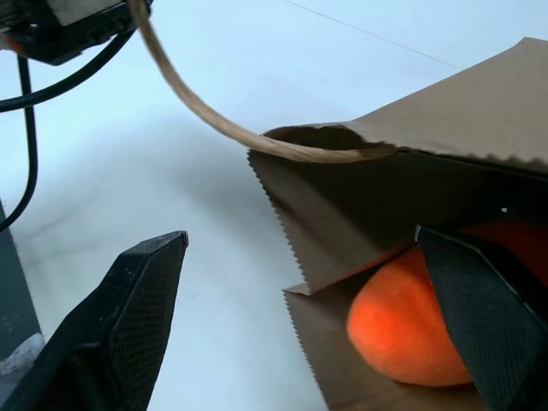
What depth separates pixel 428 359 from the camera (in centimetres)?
11.7

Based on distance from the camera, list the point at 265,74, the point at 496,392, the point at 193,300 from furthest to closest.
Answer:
1. the point at 265,74
2. the point at 193,300
3. the point at 496,392

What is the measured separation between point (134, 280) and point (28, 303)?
22.9 cm

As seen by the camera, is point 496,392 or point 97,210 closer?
point 496,392

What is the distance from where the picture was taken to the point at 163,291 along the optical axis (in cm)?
7.9

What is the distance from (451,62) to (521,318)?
298 mm

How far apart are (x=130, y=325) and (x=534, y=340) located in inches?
2.83

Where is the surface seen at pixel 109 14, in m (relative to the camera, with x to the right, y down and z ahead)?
(-0.062, -0.074, 0.129)

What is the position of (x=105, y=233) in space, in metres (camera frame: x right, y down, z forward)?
(-0.125, 0.021, 0.256)

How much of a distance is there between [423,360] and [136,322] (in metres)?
0.10

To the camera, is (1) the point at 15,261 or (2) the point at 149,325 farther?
(1) the point at 15,261

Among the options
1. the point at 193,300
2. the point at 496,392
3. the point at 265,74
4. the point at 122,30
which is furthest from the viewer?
the point at 265,74

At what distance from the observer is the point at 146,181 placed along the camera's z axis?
10.78 inches

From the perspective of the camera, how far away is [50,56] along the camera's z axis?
128mm

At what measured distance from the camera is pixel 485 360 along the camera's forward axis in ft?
0.23

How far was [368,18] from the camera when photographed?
1.161ft

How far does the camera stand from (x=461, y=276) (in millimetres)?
78

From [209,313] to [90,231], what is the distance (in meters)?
0.13

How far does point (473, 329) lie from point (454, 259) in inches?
0.63

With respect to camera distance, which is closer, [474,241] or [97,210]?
[474,241]

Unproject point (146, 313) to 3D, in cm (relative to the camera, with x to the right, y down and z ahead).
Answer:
(-2.5, 2.2, 6.9)

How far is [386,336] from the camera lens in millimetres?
121

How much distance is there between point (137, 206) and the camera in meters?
0.26
